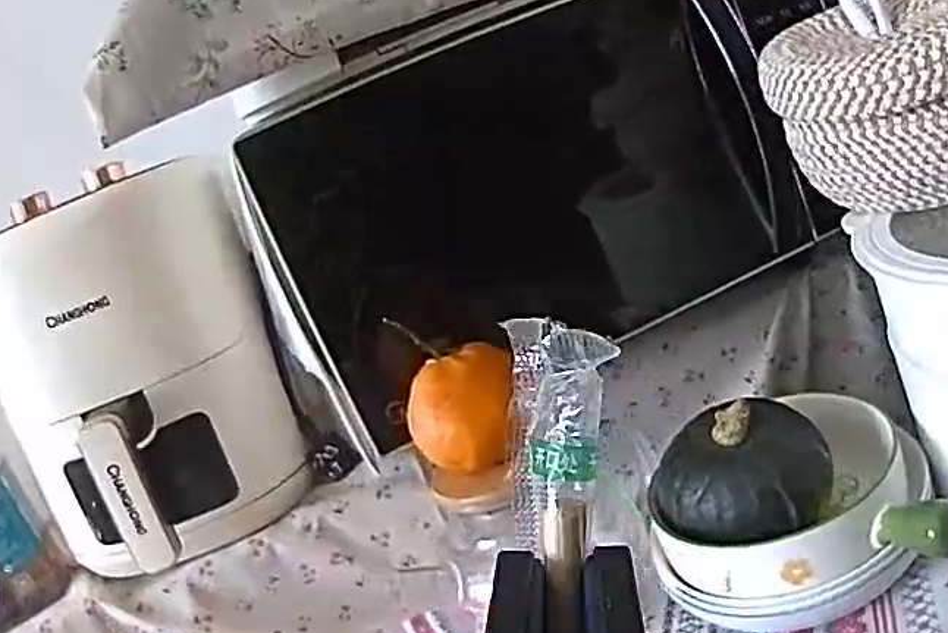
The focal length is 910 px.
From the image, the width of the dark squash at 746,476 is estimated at 9.9 cm.
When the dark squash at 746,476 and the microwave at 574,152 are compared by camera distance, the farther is the microwave.
